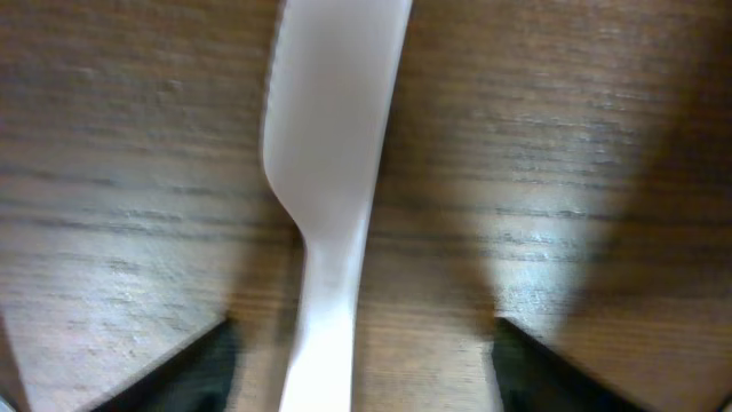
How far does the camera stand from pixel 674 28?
68 mm

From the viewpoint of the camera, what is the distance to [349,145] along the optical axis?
0.245 feet

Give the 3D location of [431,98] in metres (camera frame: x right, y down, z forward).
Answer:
(0.012, -0.021, 0.072)

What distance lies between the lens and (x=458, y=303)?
94mm

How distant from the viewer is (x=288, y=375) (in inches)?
4.00

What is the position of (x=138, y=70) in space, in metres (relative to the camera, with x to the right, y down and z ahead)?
(-0.042, -0.025, 0.068)

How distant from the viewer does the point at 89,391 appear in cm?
10.5

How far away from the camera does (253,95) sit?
70 millimetres

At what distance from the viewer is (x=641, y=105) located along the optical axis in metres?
0.074

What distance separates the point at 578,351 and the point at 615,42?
80 millimetres

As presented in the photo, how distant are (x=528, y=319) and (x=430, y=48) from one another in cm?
7.2

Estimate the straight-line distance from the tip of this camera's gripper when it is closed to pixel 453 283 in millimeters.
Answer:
27

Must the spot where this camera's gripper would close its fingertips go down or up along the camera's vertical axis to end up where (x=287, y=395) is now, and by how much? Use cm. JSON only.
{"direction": "down", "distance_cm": 2.0}

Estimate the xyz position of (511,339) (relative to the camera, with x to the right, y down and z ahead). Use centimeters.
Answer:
(3.1, 2.8, 8.0)

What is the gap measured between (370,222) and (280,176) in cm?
2.2

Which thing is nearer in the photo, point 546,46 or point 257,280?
point 546,46

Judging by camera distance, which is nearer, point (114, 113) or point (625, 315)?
point (114, 113)

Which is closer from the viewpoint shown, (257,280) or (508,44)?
(508,44)

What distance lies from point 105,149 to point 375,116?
55mm

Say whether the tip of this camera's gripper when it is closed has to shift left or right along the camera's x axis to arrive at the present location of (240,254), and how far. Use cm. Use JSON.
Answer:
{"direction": "left", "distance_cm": 2.8}

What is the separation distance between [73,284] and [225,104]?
60 millimetres

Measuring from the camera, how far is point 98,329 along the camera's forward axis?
0.095m

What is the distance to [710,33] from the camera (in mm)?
68

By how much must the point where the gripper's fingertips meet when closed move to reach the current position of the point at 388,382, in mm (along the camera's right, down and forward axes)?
(7, 17, 11)

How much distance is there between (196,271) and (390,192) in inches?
1.95
